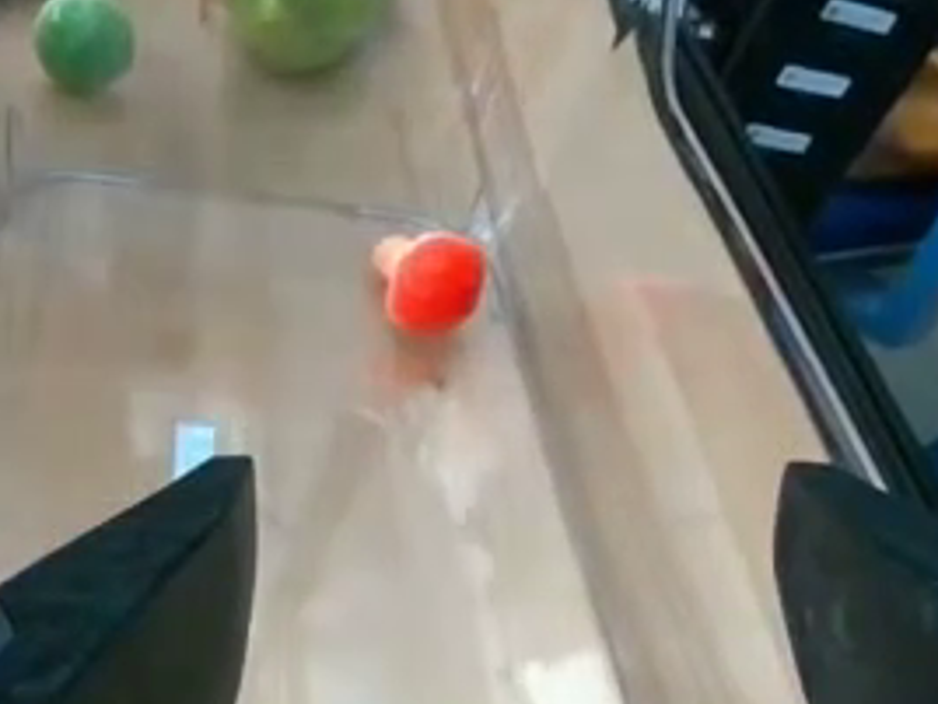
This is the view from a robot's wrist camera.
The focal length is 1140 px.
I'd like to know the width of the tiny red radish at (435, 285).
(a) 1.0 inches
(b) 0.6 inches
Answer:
a
